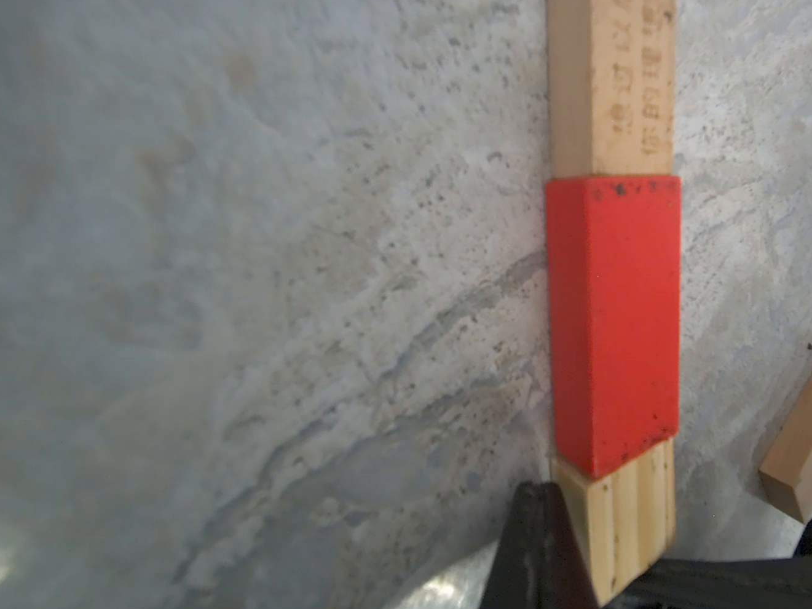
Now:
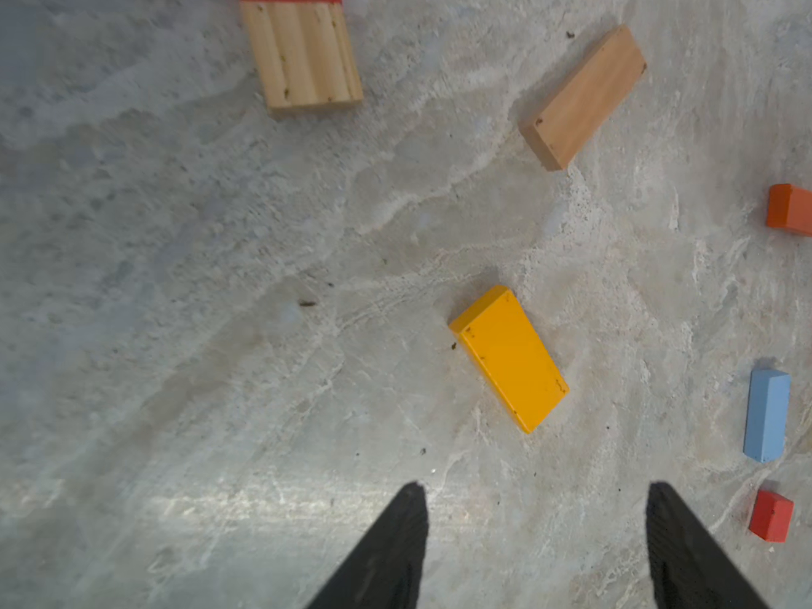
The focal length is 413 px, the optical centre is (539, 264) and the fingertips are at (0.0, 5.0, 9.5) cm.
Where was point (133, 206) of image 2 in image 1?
out of view
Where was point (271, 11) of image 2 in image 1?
[614, 483]
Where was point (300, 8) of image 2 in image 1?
[640, 462]
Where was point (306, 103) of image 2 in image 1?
[628, 582]
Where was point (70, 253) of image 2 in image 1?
out of view
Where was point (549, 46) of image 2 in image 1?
[794, 364]
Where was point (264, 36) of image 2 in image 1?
[603, 523]
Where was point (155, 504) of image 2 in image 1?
out of view
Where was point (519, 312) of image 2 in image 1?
out of view
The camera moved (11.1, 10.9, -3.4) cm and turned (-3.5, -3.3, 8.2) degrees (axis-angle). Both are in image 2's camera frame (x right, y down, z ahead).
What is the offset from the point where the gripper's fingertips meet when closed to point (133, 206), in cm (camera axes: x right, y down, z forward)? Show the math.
In image 1: out of view, so can't triangulate
Depth by eye: about 12.5 cm
Right of the camera = (x - centre x) * depth / focal length = (133 - 539) * 12.5 / 413 = -12.3 cm
Down from the camera = (y - centre y) * depth / focal length = (206 - 264) * 12.5 / 413 = -1.8 cm
Offset = (right, down, depth) - fingertips = (-12.3, -1.8, 12.5) - (0.0, 5.0, 9.5) = (-12.3, -6.8, 3.0) cm
Would the fingertips close on that exact spot? no
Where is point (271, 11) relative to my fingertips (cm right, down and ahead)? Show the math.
In image 1: (614, 483)
Lens distortion: small
Corrected for the turn = (614, 483) rotated by (3.5, 3.3, -8.2) degrees = (665, 440)
Parallax in y = 440 - 11 = 429 px
Pixels from centre = 440 - 264 = 176 px
Depth = (focal length * move down - pixels from centre * move ahead) / parallax = (413 * 10.9 - 176 * (-3.4)) / 429 = (4501.7 - (-598.4)) / 429 = 5100.1 / 429 = 11.9 cm
Right of the camera: about -7.7 cm
Down from the camera: about -6.8 cm
Offset = (right, down, depth) - fingertips = (-7.7, -6.8, 11.9) - (0.0, 5.0, 9.5) = (-7.7, -11.8, 2.4) cm
Would the fingertips close on that exact spot? no
